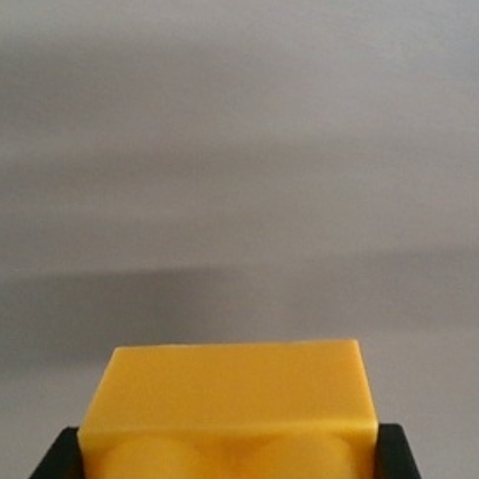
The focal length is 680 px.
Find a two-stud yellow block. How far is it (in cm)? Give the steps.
Location: (226, 445)
Endpoints: (87, 477), (371, 468)
Size in the image = √((371 - 87)² + (477 - 468)²) = 284 px
Actual size ≈ 5.9 cm
Distance from the camera = focal length · actual size / size in the image = 680 · 5.9 / 284 = 14.1 cm
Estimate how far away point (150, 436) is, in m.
0.139
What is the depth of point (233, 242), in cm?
25.8
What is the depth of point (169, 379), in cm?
15.8
